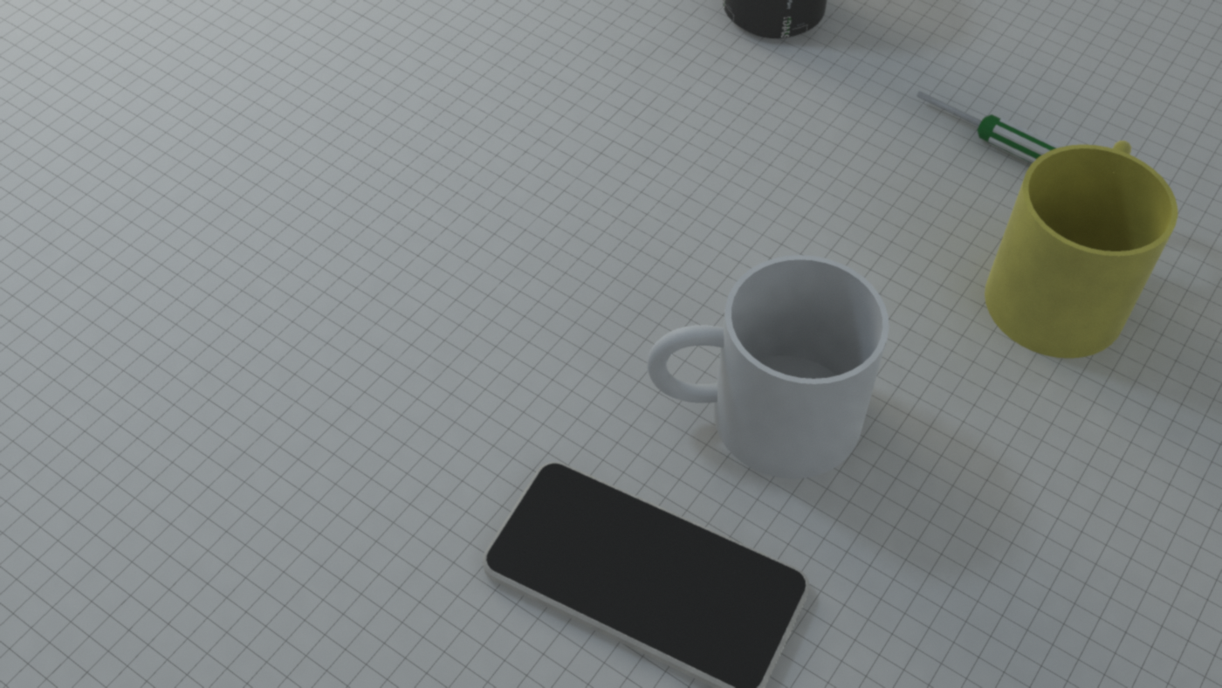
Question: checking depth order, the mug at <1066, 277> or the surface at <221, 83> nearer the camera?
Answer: The mug at <1066, 277> is in front.

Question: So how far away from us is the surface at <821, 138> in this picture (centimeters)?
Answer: Roughly 83.7 cm from the viewpoint.

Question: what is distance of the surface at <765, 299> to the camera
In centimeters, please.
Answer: It's roughly 68.6 cm from the lens.

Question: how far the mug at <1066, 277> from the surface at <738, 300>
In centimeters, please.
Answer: That's roughly 17.3 cm.

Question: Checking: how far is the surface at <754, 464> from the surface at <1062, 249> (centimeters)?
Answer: They're about 19.0 cm apart.

